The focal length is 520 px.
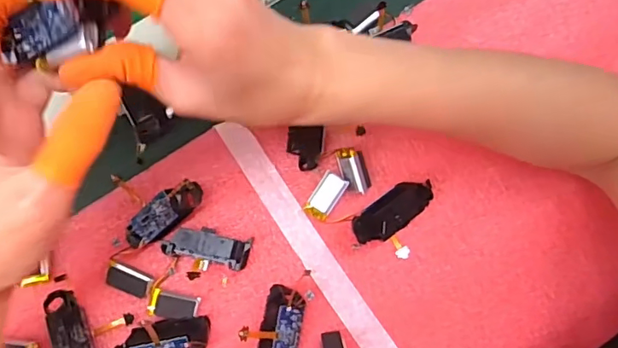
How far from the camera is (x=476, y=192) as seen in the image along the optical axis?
35.0 cm

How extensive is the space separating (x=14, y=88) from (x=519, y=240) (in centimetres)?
30.8

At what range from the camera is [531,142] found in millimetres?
307

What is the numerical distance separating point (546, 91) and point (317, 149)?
139mm

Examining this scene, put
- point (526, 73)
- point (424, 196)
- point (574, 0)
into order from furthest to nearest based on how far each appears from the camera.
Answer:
point (574, 0) → point (424, 196) → point (526, 73)

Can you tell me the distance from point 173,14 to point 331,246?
195mm

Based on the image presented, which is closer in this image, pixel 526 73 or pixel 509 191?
pixel 526 73

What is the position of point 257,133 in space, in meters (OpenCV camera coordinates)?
(-0.035, -0.028, 0.351)

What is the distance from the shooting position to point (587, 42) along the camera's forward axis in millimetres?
374

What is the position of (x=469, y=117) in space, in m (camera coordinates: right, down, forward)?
(0.093, -0.033, 0.302)

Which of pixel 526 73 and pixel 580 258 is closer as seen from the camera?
pixel 526 73

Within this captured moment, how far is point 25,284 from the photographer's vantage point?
32.6 centimetres

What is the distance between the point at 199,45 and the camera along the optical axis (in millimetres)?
196

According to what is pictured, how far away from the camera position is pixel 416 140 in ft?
1.170

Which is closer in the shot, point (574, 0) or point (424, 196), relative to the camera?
point (424, 196)

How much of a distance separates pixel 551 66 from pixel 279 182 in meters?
0.177

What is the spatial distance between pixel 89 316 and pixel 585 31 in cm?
39.2

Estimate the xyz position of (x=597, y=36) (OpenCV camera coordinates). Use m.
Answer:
(0.209, -0.100, 0.374)

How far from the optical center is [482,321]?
33.4cm

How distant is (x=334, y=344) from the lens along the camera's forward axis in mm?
314

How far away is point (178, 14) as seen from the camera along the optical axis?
191 millimetres

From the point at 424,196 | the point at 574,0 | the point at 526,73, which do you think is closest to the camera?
the point at 526,73

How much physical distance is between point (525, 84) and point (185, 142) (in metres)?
0.215
